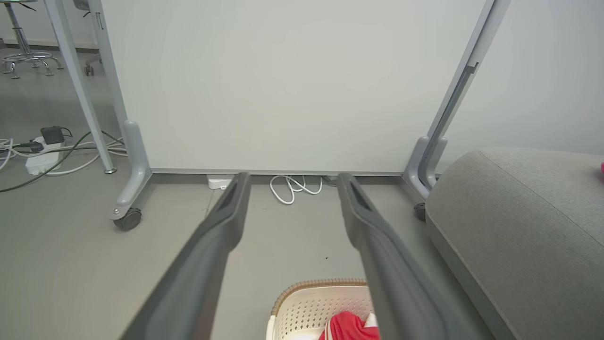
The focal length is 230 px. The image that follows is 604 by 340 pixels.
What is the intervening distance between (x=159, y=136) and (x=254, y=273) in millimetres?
481

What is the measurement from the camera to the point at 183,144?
70.8 centimetres

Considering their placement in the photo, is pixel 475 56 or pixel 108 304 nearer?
pixel 108 304

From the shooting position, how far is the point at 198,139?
70.4 cm

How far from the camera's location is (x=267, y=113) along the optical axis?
2.263ft

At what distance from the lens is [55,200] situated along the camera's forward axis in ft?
2.188

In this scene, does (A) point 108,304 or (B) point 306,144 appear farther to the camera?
(B) point 306,144

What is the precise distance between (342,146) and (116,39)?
683 mm

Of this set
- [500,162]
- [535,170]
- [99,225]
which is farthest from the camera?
[99,225]

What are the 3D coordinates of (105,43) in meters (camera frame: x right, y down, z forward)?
(-0.470, -0.286, 0.528)

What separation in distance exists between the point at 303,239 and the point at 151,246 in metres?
0.407

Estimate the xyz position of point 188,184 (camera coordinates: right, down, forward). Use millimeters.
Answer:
(-398, 76, 805)

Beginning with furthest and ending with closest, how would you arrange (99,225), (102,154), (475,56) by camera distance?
(102,154), (475,56), (99,225)

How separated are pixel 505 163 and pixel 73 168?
1.314 m

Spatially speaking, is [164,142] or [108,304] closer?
[108,304]

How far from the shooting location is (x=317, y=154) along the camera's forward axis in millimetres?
801

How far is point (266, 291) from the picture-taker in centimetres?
54.0

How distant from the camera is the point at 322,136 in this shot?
30.07 inches

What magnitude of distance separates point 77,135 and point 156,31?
2.657 ft

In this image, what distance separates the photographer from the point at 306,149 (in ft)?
2.567

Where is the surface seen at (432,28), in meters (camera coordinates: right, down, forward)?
(0.361, -0.370, 0.622)

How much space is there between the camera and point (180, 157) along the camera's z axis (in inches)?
28.74

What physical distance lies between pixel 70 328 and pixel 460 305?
2.835 ft
